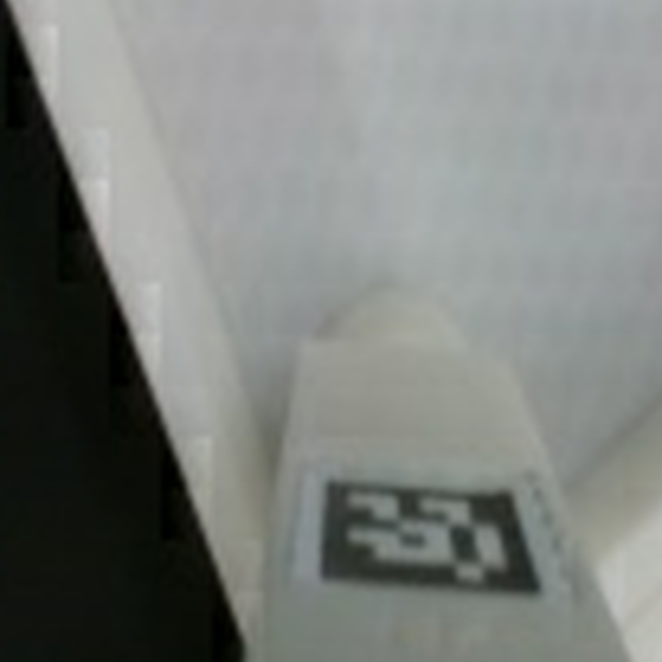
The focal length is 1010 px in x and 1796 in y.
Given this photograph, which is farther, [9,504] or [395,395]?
[9,504]

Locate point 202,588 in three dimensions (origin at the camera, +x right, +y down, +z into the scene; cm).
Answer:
(-2.3, 2.6, 18.7)

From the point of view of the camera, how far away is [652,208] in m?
0.176

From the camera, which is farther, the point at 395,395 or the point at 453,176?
the point at 453,176

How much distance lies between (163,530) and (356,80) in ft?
0.188

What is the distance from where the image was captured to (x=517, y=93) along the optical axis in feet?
0.574

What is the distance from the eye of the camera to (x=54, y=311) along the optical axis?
0.600 ft

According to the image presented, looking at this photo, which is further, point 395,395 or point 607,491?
point 607,491

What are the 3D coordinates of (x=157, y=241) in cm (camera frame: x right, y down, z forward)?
(-2.8, -0.8, 16.6)

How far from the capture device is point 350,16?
0.574 ft

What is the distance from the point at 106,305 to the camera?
0.598 feet

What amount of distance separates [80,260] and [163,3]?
0.029 meters

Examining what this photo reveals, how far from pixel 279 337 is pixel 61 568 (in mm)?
46

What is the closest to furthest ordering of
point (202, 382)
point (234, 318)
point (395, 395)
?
point (395, 395)
point (202, 382)
point (234, 318)

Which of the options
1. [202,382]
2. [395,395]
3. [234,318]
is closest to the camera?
[395,395]

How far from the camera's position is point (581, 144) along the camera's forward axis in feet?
0.576

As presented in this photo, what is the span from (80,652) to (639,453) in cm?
10.2

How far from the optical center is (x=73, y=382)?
0.184m

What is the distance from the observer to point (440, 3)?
6.86 inches

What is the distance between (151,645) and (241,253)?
44 mm

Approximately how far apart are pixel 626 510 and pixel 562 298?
2.7cm

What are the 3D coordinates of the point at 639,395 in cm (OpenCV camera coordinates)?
(5.6, 0.6, 17.9)

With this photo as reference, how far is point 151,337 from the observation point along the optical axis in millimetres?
158
